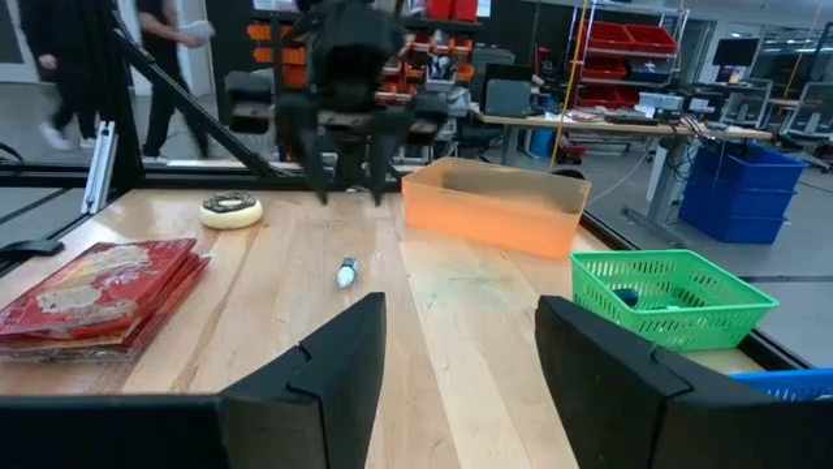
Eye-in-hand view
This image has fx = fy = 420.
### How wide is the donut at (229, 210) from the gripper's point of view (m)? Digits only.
0.081

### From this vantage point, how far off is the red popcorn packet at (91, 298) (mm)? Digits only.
339

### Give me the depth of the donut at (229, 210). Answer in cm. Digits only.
58.6

